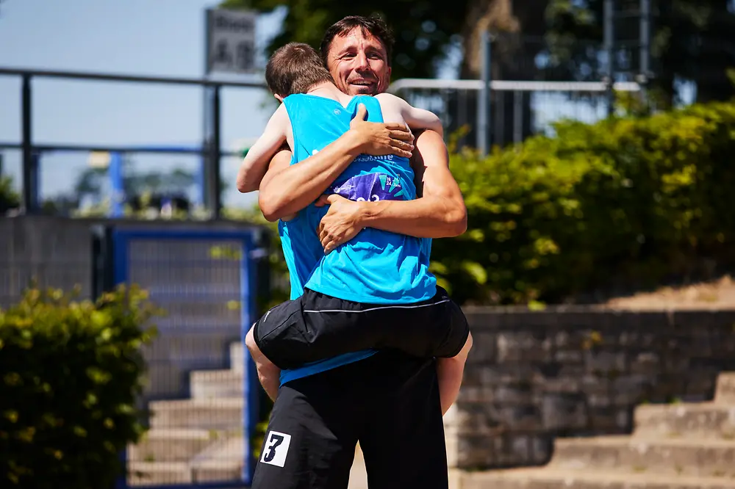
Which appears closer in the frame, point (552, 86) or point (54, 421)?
point (54, 421)

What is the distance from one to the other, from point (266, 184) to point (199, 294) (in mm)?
9820

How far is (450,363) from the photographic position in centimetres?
574

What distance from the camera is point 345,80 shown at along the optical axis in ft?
19.2

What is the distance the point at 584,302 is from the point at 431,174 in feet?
35.0

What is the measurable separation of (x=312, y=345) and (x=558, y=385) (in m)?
8.76

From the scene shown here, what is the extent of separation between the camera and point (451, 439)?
1337 cm

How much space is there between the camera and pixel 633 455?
13687 millimetres

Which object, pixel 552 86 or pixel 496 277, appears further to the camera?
pixel 552 86

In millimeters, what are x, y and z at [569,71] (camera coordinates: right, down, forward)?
(2092, -1788, 20844)

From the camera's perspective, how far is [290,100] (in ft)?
18.5

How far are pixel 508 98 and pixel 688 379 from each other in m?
6.16

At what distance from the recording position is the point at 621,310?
14.2 m

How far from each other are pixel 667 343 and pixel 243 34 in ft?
31.9

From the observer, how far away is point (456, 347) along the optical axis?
18.1 feet

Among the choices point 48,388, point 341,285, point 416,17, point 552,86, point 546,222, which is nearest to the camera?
point 341,285

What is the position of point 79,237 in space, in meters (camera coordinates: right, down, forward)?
(-2.48, -0.06, 17.41)

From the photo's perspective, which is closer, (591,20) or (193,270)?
(193,270)

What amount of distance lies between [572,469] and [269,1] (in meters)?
26.0

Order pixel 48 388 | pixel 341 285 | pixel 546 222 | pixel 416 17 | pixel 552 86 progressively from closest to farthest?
pixel 341 285 < pixel 48 388 < pixel 546 222 < pixel 552 86 < pixel 416 17

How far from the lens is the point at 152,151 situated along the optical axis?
1884 centimetres

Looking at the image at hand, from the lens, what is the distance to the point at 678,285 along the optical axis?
692 inches

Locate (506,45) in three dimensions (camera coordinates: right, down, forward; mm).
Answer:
(1447, -2065, 20953)
